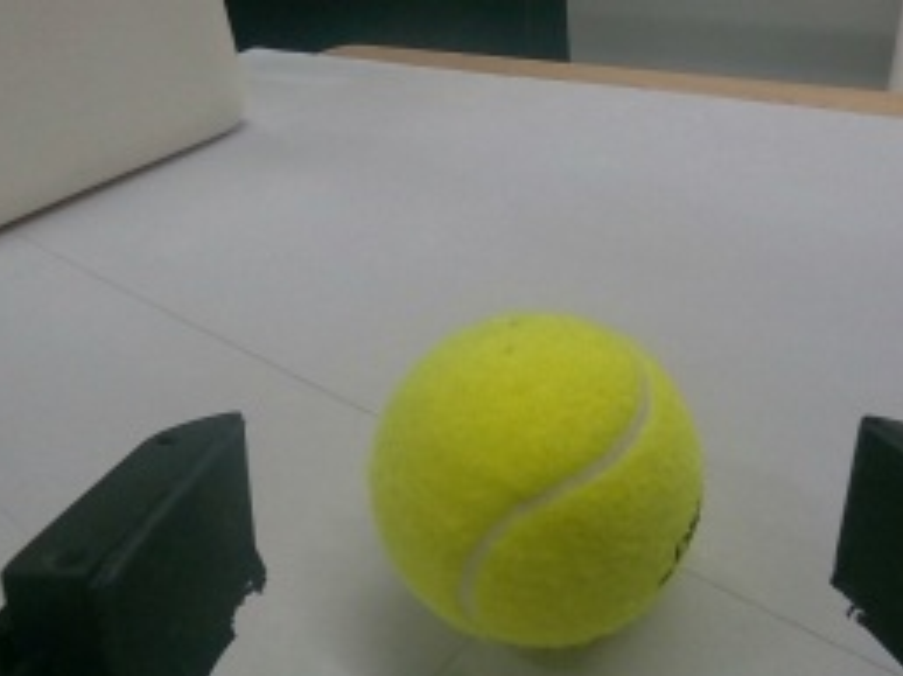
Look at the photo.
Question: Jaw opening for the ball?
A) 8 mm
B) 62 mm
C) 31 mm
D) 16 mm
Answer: B

